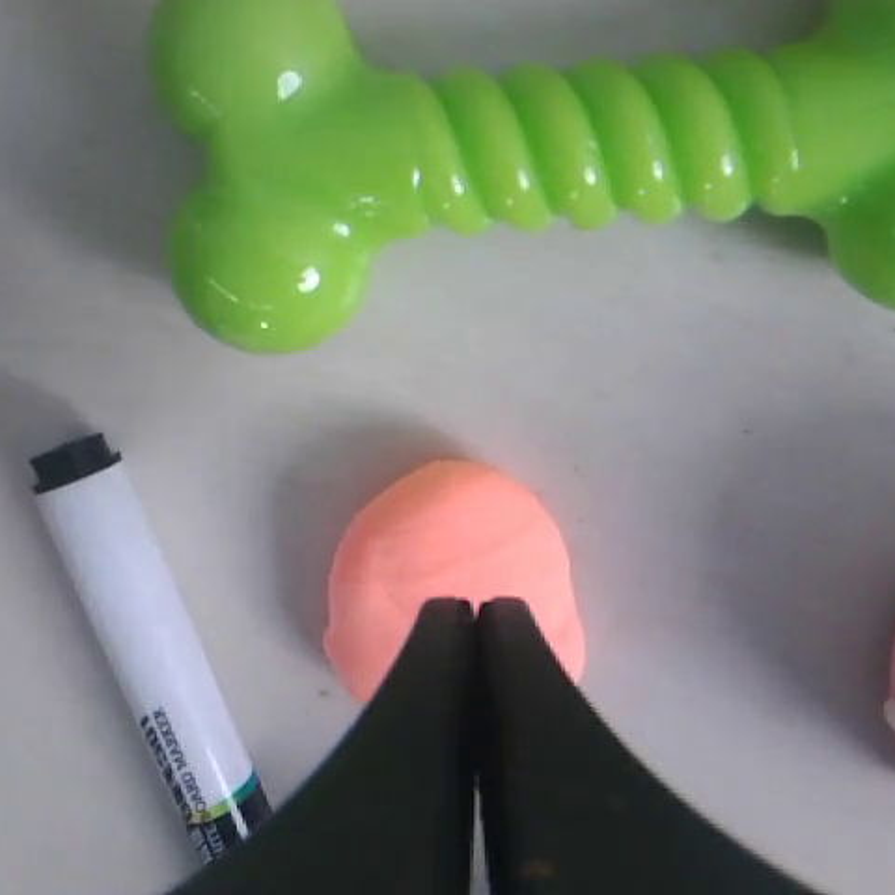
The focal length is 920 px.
Suppose someone pokes the green ribbed toy so it slides right in the picture; does it go away from the centre or toward the centre of the frame?
away from the centre
If a pan meant to centre the green ribbed toy went the right way but far too far, which edge of the view would the green ribbed toy drift toward, right or left?
left
